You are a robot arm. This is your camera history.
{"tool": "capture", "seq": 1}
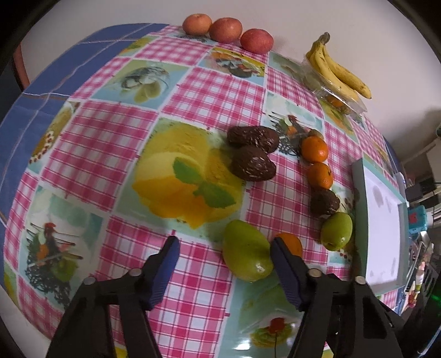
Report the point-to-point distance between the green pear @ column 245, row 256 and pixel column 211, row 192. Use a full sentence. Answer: Pixel column 211, row 192 lies at a distance from the green pear @ column 245, row 256 of about 7.1 centimetres.
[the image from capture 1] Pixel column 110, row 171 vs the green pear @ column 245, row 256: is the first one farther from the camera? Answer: yes
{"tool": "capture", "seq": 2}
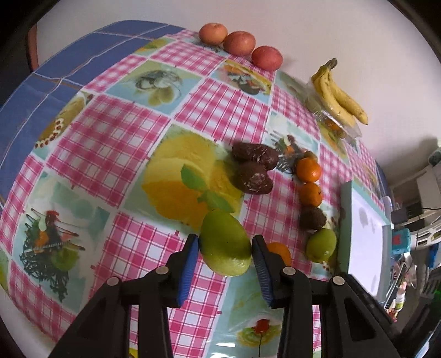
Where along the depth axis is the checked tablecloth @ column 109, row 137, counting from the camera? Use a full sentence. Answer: The checked tablecloth @ column 109, row 137 is at a depth of 15.5 centimetres.
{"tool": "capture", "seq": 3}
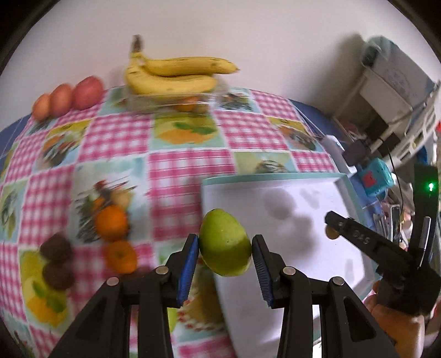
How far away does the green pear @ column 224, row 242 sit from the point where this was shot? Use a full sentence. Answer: The green pear @ column 224, row 242 lies at roughly 10.7 centimetres from the camera.
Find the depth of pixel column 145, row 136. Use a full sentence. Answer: The z-distance from the camera to pixel column 145, row 136 is 23.8 centimetres.
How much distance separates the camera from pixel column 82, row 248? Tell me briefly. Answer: Pixel column 82, row 248 sits 14.5 centimetres from the camera.
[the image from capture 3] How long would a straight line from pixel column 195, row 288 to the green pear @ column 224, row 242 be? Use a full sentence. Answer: The Euclidean distance from pixel column 195, row 288 to the green pear @ column 224, row 242 measures 9.7 centimetres.
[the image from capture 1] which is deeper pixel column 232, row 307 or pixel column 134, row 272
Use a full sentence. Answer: As for pixel column 232, row 307 and pixel column 134, row 272, the farther away is pixel column 232, row 307.
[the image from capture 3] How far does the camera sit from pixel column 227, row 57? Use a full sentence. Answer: Along the camera's viewing axis, pixel column 227, row 57 is 32.2 centimetres out.
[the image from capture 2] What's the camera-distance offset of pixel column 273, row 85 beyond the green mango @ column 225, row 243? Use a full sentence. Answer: Behind the green mango @ column 225, row 243, at a greater camera distance, sits pixel column 273, row 85, by 20.4 centimetres.
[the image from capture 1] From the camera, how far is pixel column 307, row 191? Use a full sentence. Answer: The distance between the lens and pixel column 307, row 191 is 19.7 centimetres.
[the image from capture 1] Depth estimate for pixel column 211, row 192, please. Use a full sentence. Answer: From the lens, pixel column 211, row 192 is about 16.3 centimetres away.
